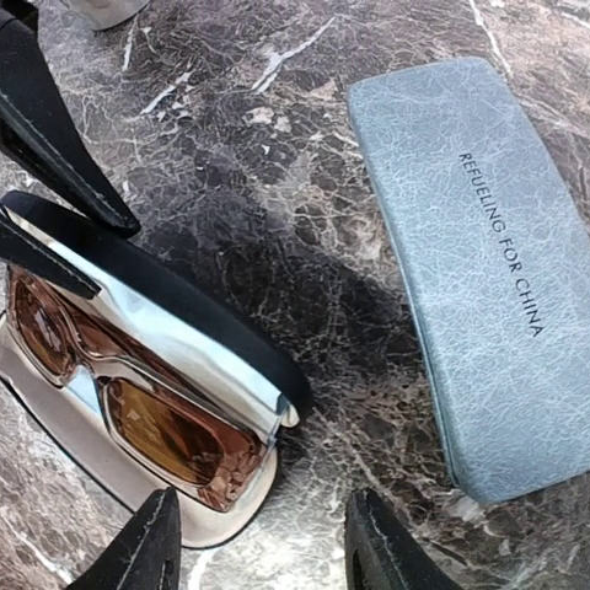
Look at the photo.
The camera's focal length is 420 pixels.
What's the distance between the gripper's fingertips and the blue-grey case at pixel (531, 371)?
about 87 mm
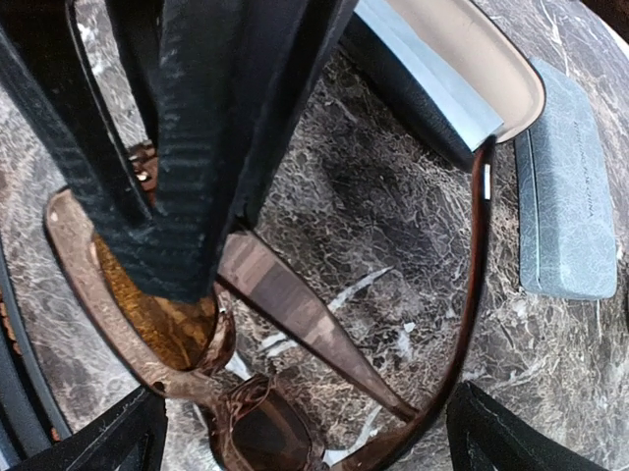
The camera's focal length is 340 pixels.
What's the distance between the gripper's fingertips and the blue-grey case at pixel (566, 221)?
about 161 mm
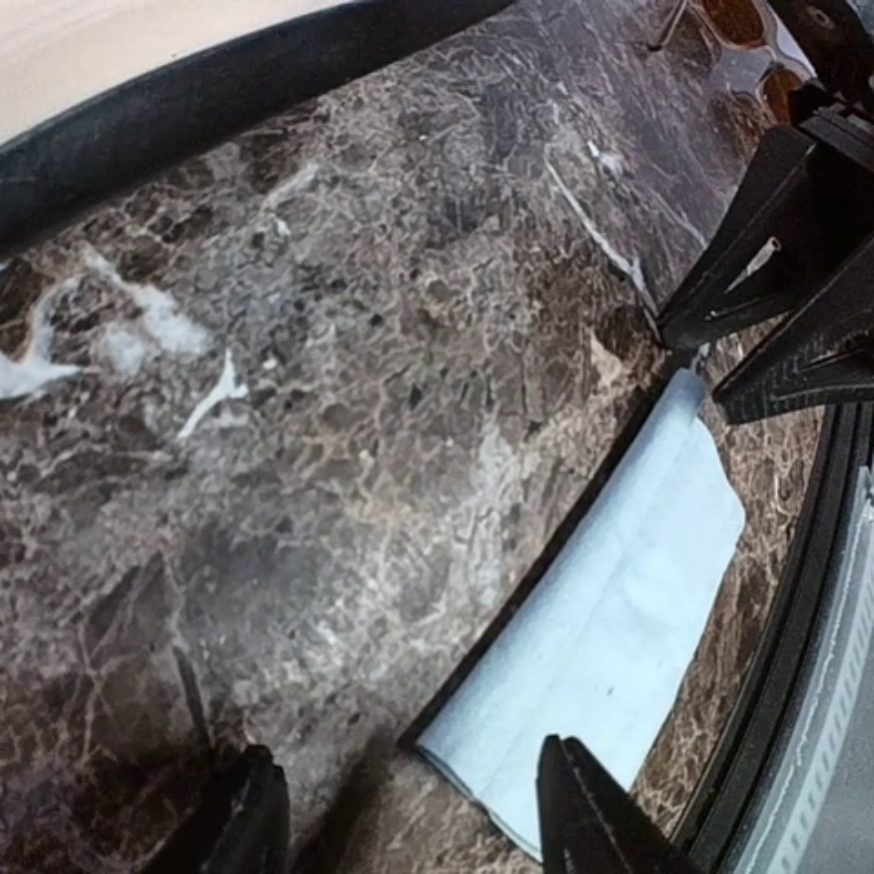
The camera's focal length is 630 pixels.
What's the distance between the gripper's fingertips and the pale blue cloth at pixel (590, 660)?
about 64 mm
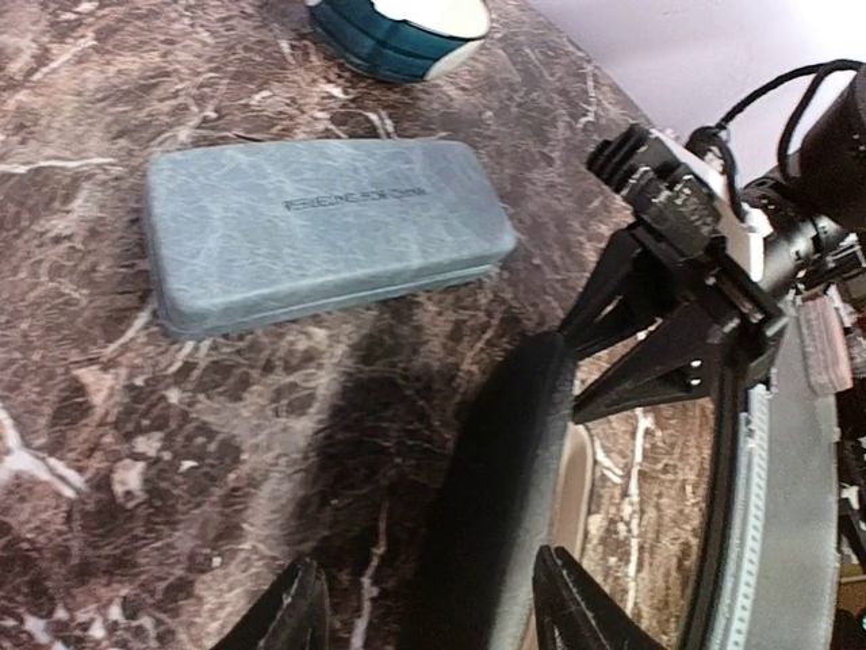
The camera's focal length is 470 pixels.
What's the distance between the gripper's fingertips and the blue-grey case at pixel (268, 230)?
about 120 mm
